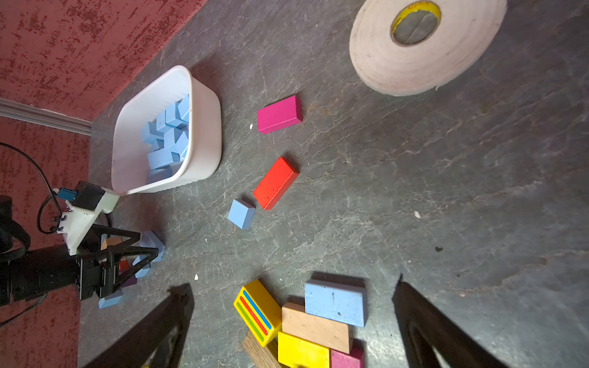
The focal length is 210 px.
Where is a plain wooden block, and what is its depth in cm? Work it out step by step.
Position in the image: (328, 332)
Endpoints: (282, 314), (351, 339)
Size in pixels = sqrt((351 - 282)**2 + (339 - 314)**2) = 73 px
True size ~ 7.5 cm
Distance = focal length * true size / size in pixels = 210 * 7.5 / 73 = 21.6 cm
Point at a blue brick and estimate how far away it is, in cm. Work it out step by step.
Position in the image: (336, 302)
Endpoints: (305, 297), (367, 308)
Size in pixels = sqrt((367 - 305)**2 + (308 - 297)**2) = 63 px
True size ~ 6.1 cm
Distance = focal length * true size / size in pixels = 210 * 6.1 / 63 = 20.3 cm
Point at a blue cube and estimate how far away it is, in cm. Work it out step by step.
Position in the image: (242, 210)
Endpoints: (237, 225), (245, 201)
Size in pixels = sqrt((245 - 237)**2 + (225 - 201)**2) = 25 px
True size ~ 3.2 cm
Distance = focal length * true size / size in pixels = 210 * 3.2 / 25 = 26.9 cm
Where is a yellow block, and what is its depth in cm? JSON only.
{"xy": [256, 305], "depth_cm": 23.2}
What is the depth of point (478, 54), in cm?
16.9
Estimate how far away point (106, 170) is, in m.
0.571
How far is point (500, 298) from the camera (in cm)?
15.5
